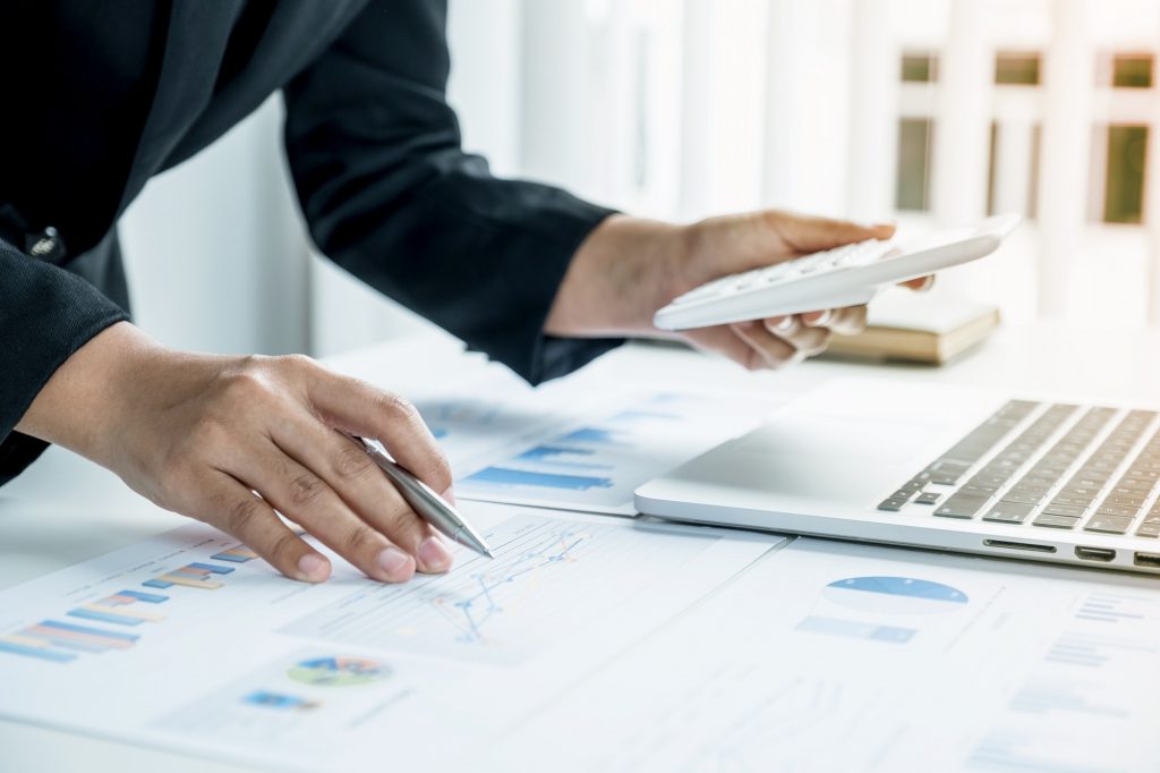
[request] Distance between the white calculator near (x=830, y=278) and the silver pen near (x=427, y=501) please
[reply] 21.4 cm
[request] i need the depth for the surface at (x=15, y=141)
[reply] 111.2 cm
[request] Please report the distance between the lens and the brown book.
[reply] 129.3 cm
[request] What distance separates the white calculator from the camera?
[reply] 97.2 cm
